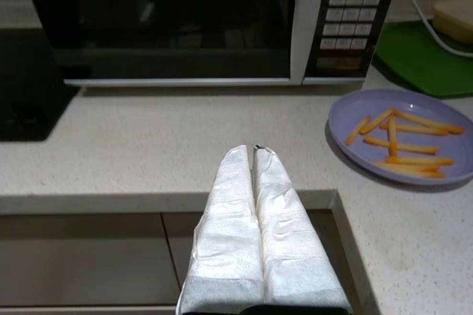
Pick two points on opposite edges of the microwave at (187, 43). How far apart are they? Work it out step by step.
Real size ≈ 46.2 cm
Endpoints: (50, 43), (376, 43)
Apparent size = 376 - 50 = 326 px
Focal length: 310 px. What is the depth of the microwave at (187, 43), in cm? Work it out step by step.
Depth = focal length · real size / apparent size = 310 · 46.2 / 326 = 43.9 cm
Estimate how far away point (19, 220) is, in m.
0.41
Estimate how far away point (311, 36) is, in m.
0.42
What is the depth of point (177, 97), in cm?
48.9
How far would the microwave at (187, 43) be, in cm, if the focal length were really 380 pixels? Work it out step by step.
Depth = focal length · real size / apparent size = 380 · 46.2 / 326 = 53.9 cm
